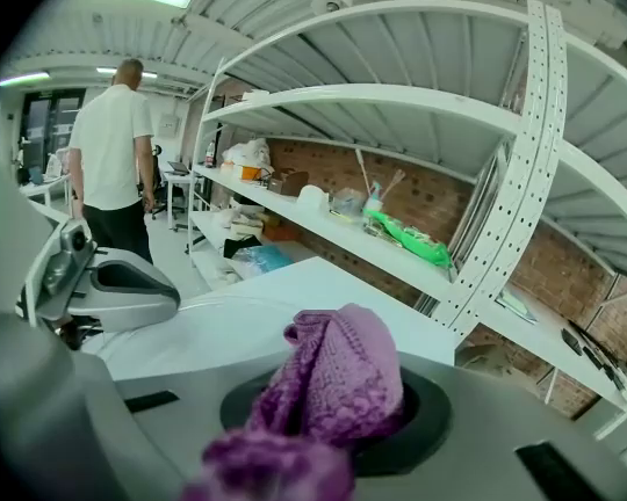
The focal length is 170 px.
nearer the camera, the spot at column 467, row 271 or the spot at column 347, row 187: the spot at column 467, row 271
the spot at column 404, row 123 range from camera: 51 cm
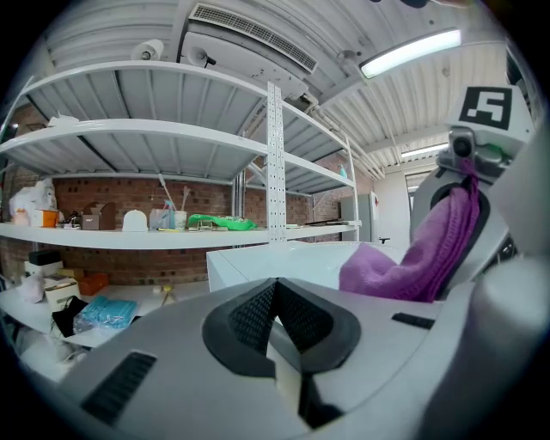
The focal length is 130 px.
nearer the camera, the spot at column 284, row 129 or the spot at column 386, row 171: the spot at column 284, row 129
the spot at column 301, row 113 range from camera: 79 cm
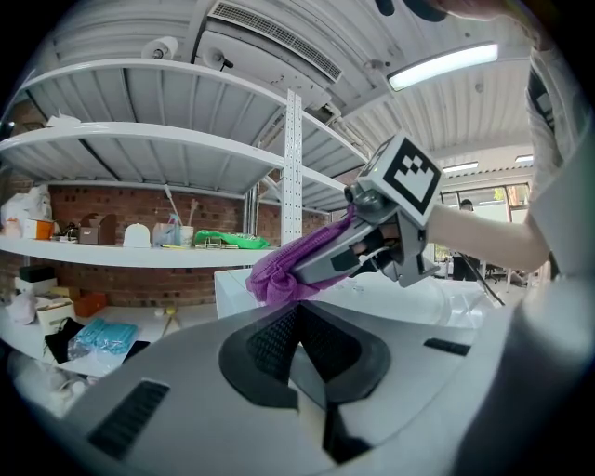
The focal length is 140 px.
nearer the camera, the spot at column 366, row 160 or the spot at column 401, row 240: the spot at column 401, row 240
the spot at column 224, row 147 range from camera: 44 cm
